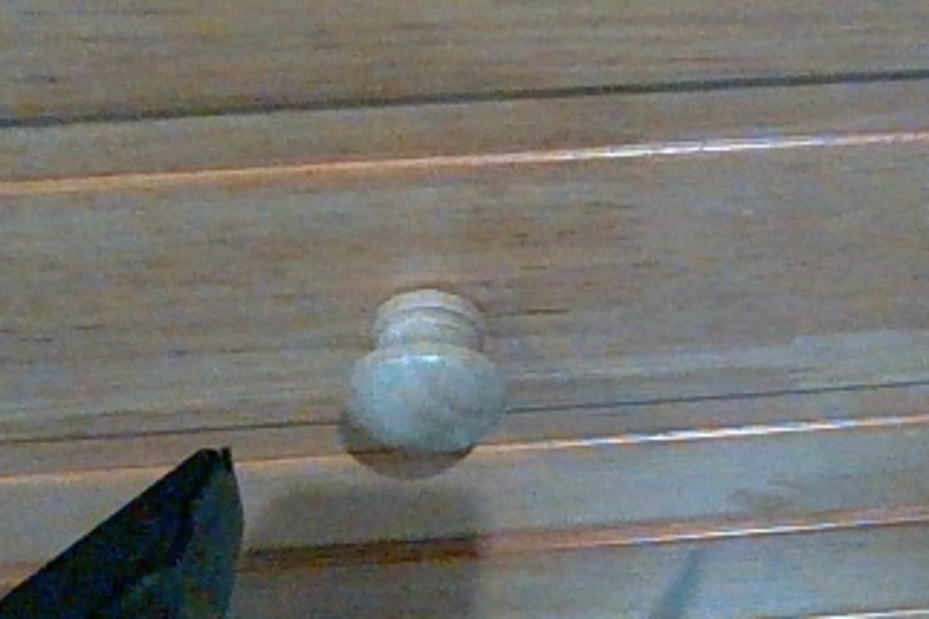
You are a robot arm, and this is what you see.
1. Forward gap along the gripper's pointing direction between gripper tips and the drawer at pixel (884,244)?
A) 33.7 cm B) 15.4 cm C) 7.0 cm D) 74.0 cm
C
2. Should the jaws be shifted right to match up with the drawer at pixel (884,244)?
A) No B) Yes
B
